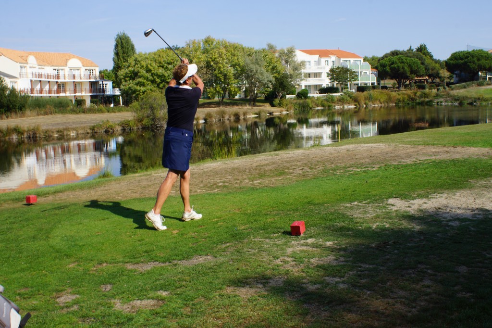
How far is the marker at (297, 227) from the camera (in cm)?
539.3
